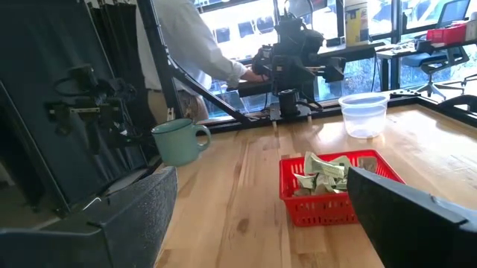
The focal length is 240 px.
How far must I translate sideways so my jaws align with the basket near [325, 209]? Right 9.8 centimeters.
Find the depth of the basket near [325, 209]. ~31.6 centimeters.
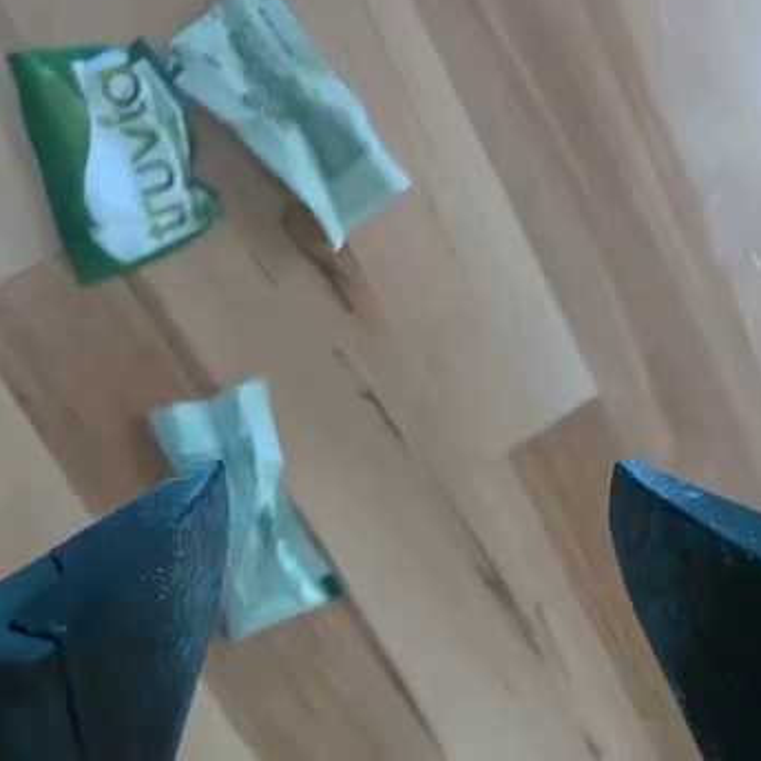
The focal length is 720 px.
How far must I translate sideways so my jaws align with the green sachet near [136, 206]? Left 6.2 centimeters.
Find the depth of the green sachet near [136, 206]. ~16.5 centimeters.
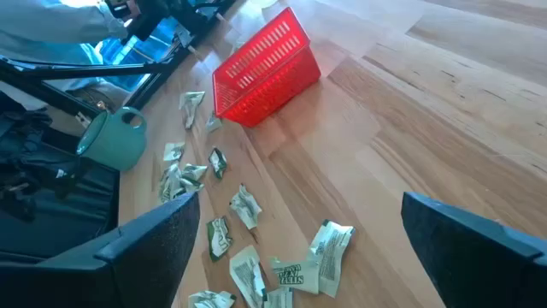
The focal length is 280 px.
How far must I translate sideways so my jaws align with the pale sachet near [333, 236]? Right 4.0 centimeters.
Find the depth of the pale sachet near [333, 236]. ~24.9 centimeters.
